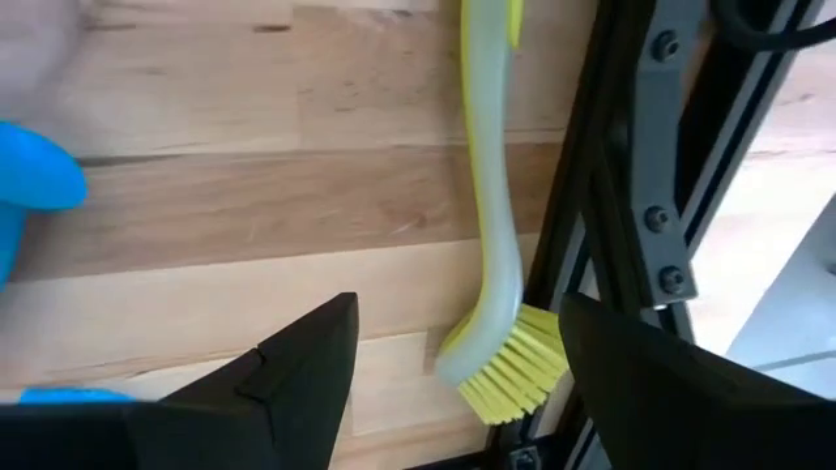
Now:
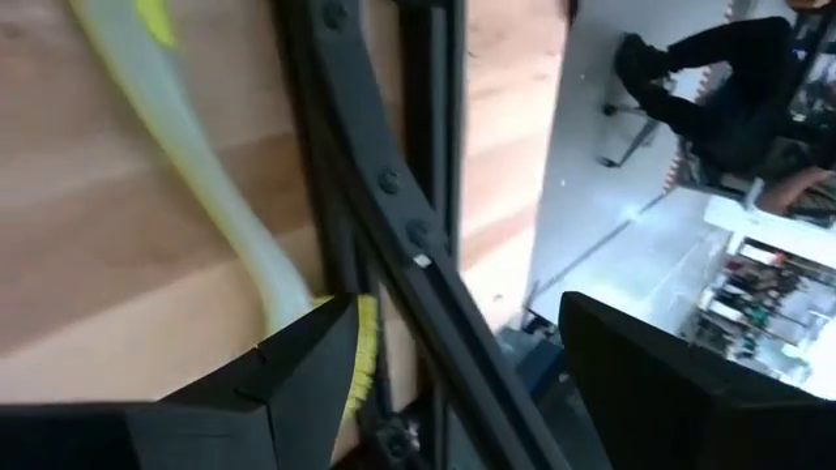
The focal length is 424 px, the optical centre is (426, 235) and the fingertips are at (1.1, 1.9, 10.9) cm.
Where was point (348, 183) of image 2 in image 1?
[604, 205]
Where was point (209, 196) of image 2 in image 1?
[483, 180]
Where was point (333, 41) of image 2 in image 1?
[651, 69]
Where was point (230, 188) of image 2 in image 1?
[502, 178]
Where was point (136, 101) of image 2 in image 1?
[467, 87]
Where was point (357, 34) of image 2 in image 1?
[675, 61]
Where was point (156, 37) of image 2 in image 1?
[509, 37]
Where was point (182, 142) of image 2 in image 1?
[483, 131]
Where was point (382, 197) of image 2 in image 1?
[643, 232]
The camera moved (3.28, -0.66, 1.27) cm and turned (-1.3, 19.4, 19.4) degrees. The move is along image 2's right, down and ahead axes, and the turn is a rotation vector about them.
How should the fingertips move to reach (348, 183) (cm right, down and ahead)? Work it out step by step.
In image 1: (604, 205)
Lens distortion: small
Corrected for the turn = (604, 205) rotated by (1.3, -19.4, -19.4) degrees = (434, 168)
Parallax in x = 434 - 348 = 86 px
Pixels from centre = 434 - 426 = 8 px
Depth = (focal length * move right - pixels from centre * move ahead) / parallax = (424 * 3.28 - 8 * 1.27) / 86 = (1390.72 - 10.16) / 86 = 1380.56 / 86 = 16.1 cm
Right of the camera = (x - centre x) * depth / focal length = (348 - 426) * 16.1 / 424 = -3.0 cm
Down from the camera = (y - centre y) * depth / focal length = (183 - 235) * 16.1 / 424 = -2.0 cm
From the fingertips = (right, down, depth) - fingertips = (-3.0, -2.0, 16.1) - (1.1, 1.9, 10.9) = (-4.1, -3.9, 5.2) cm
Is that point where the fingertips would close? no
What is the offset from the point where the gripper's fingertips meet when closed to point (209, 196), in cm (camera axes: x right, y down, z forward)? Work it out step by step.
In image 1: (483, 180)
Lens distortion: small
Corrected for the turn = (483, 180) rotated by (1.3, -19.4, -19.4) degrees = (317, 178)
Parallax in x = 317 - 209 = 108 px
Pixels from centre = 317 - 426 = -109 px
Depth = (focal length * move right - pixels from centre * move ahead) / parallax = (424 * 3.28 - (-109) * 1.27) / 108 = (1390.72 - (-138.43)) / 108 = 1529.15 / 108 = 14.2 cm
Right of the camera = (x - centre x) * depth / focal length = (209 - 426) * 14.2 / 424 = -7.3 cm
Down from the camera = (y - centre y) * depth / focal length = (196 - 235) * 14.2 / 424 = -1.3 cm
From the fingertips = (right, down, depth) - fingertips = (-7.3, -1.3, 14.2) - (1.1, 1.9, 10.9) = (-8.4, -3.2, 3.3) cm
Is that point where the fingertips would close? no
